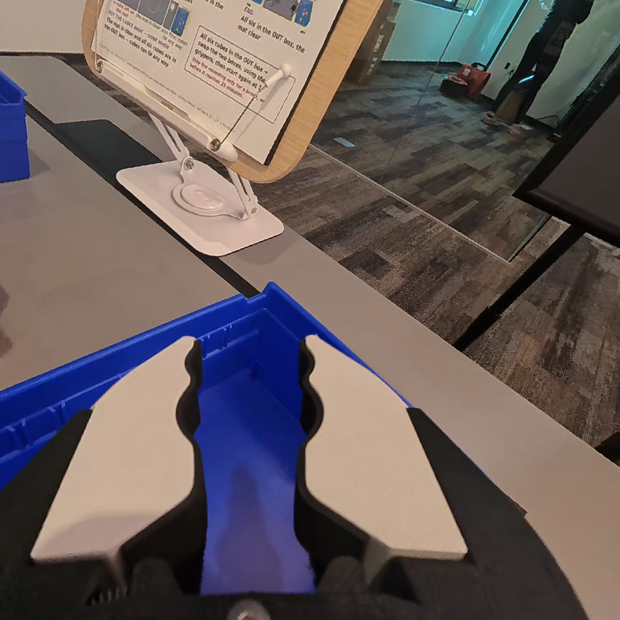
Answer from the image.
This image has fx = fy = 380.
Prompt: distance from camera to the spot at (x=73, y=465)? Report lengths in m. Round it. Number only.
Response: 0.07

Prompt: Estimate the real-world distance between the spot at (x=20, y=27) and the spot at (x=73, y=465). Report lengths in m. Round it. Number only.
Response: 3.51

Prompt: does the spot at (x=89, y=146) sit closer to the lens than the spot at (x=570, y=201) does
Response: yes

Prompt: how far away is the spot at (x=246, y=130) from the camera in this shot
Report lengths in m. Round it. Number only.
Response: 0.40

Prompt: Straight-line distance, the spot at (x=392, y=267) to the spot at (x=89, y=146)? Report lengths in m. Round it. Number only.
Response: 1.72

